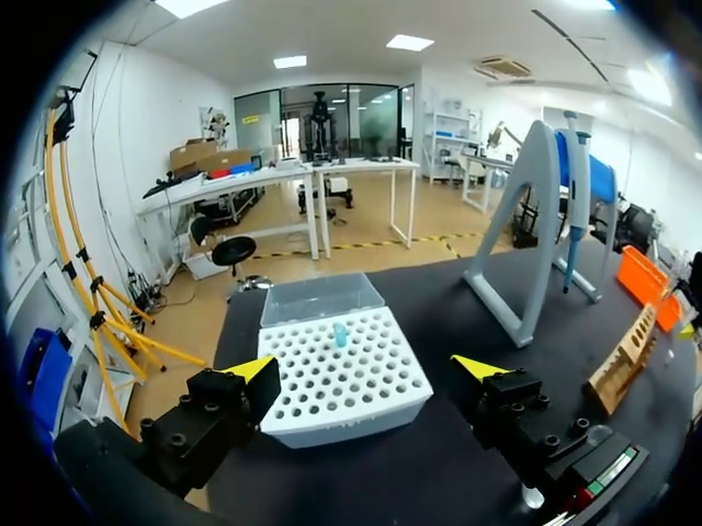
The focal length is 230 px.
Q: Distance from camera to the white perforated tip box located at x=339, y=372: does it exceed 8 cm? Yes or no?
A: Yes
Q: Compute the depth of the spot at x=485, y=100 in camera coordinates. Report lengths in cm. A rough figure will do. Number only.
A: 347
Q: How far does the spot at x=340, y=416 lie from the point of view of this shot in cm? A rough figure will do. Number only.
A: 14
Q: How far away from the viewer does the spot at x=199, y=335 sit in cm? A rough figure will do. Number only.
A: 119
Q: Estimate depth: the spot at x=185, y=243. Report lengths in cm. A rough figure will do. Number only.
A: 155
